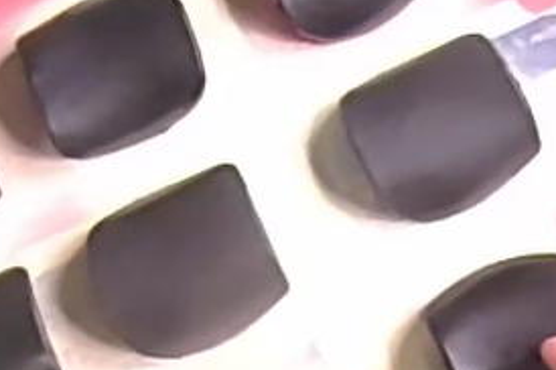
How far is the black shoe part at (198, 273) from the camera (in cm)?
63.3
